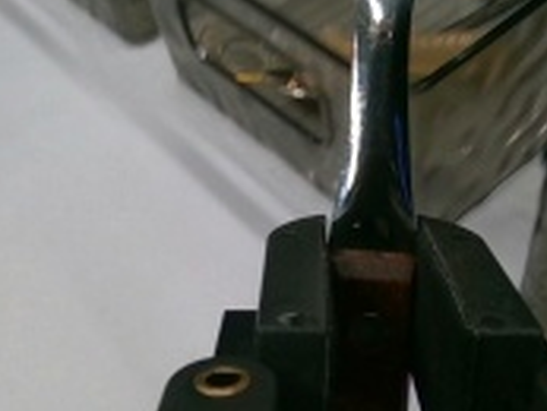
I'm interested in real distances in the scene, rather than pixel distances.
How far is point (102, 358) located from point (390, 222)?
16.7cm

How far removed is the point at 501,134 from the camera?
221mm

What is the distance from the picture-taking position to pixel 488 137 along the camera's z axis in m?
0.218

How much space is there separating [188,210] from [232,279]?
39mm

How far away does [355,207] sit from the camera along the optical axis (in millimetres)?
90

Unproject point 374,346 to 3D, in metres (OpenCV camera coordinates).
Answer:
(0.013, 0.018, 0.085)

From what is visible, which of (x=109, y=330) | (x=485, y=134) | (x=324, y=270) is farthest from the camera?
(x=109, y=330)

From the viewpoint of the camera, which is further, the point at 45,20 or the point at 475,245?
the point at 45,20

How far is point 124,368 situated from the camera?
22.7 centimetres

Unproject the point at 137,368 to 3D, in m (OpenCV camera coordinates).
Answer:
(-0.044, 0.054, 0.226)

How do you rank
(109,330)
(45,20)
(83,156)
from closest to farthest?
(109,330) < (83,156) < (45,20)

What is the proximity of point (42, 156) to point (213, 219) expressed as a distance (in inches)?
3.56

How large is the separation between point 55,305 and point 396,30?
19.3cm

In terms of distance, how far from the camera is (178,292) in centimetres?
24.2

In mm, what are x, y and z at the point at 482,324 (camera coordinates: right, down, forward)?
(21, 12, 69)

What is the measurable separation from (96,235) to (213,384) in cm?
20.7

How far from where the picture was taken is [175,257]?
25.2 cm

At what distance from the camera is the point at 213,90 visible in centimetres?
28.3

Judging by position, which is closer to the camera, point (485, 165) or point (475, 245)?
point (475, 245)

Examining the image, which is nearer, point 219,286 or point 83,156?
point 219,286

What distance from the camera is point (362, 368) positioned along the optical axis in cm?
8.4

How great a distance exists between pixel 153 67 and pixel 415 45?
4.76 inches

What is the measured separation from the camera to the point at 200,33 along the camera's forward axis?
0.861ft
